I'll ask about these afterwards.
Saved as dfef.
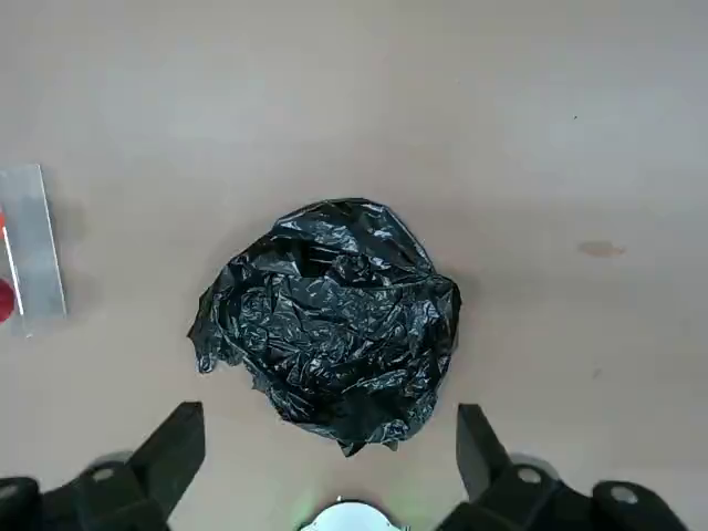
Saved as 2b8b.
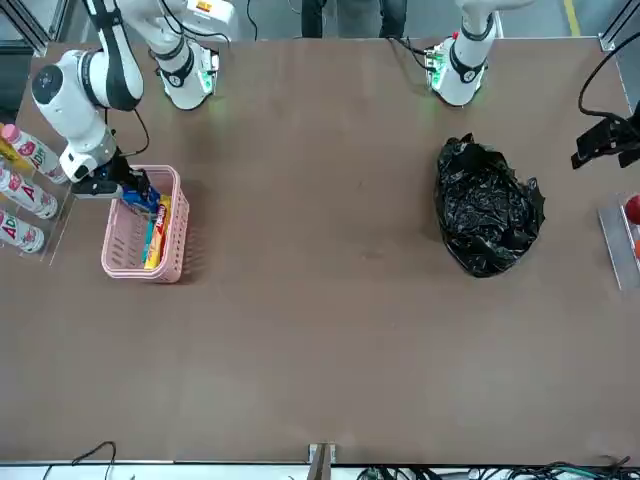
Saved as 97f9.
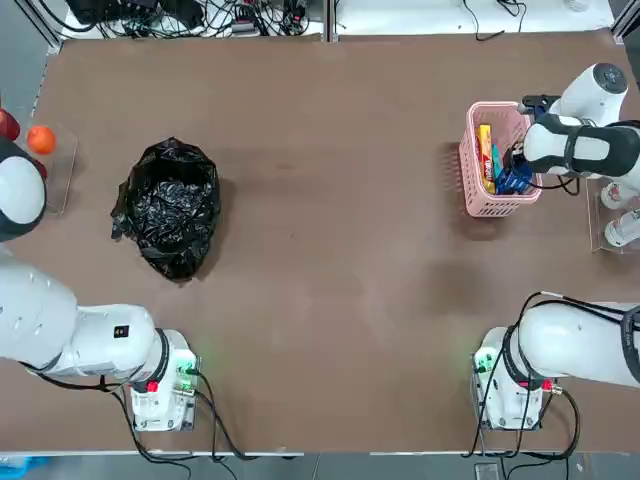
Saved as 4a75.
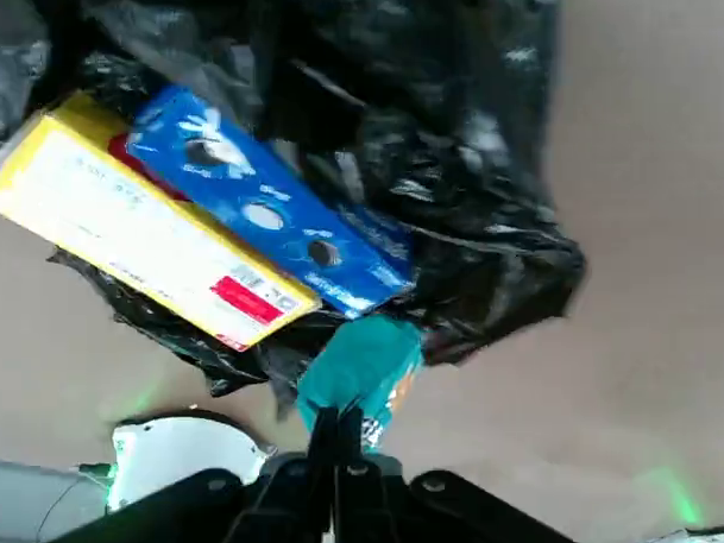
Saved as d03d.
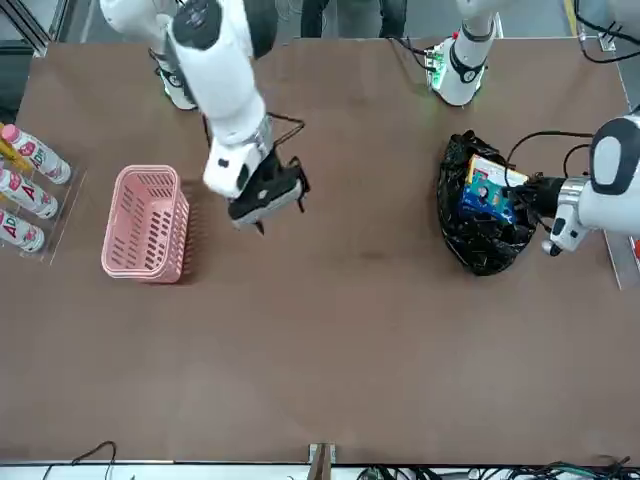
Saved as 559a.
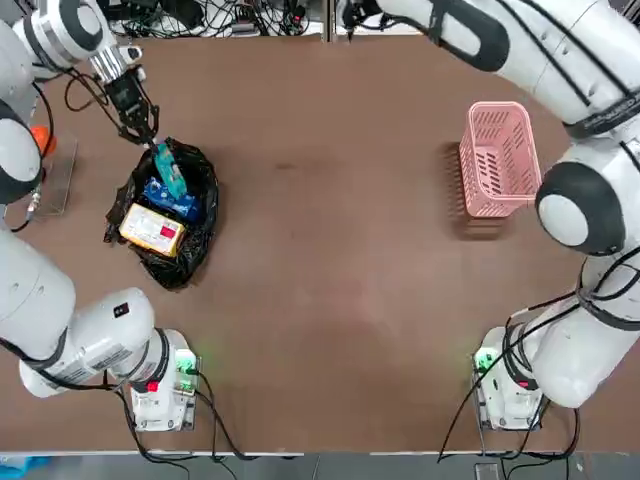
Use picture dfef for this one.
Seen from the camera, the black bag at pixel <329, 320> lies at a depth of 644 millimetres.
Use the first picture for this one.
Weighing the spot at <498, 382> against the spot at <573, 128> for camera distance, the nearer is the spot at <573, 128>.
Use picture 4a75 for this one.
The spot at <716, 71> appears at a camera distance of 268 millimetres.
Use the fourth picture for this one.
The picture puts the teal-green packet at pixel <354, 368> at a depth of 169 millimetres.
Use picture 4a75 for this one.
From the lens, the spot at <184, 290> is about 338 millimetres away.
